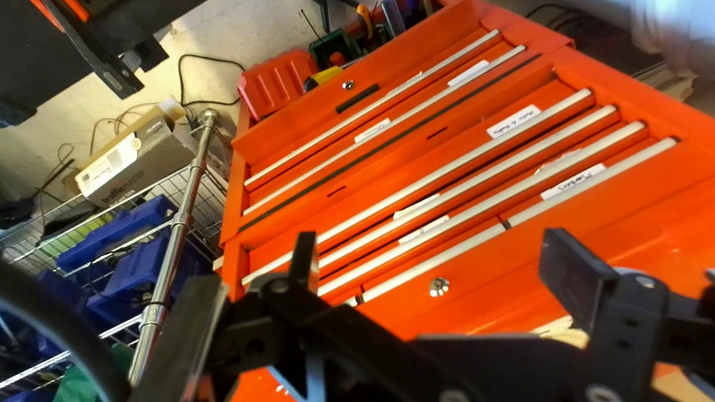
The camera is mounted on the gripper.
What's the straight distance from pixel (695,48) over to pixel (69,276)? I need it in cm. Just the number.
108.2
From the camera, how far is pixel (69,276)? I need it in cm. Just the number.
81.4
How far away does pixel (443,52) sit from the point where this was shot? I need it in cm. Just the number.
72.7
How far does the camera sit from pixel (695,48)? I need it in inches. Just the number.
19.5
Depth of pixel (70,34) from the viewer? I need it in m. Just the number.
0.349
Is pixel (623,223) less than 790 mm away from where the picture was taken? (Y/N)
Y
